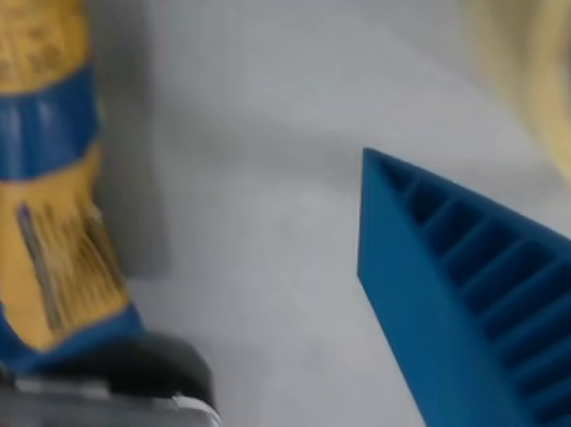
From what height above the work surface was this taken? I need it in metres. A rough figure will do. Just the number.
0.26
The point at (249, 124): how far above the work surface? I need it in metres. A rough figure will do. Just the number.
0.00
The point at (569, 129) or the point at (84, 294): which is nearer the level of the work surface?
point at (84, 294)
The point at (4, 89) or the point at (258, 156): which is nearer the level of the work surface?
point at (258, 156)
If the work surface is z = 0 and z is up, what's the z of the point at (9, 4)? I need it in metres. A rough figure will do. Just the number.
0.04
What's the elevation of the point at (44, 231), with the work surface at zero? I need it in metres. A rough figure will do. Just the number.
0.03
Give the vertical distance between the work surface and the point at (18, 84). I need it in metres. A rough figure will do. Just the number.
0.04
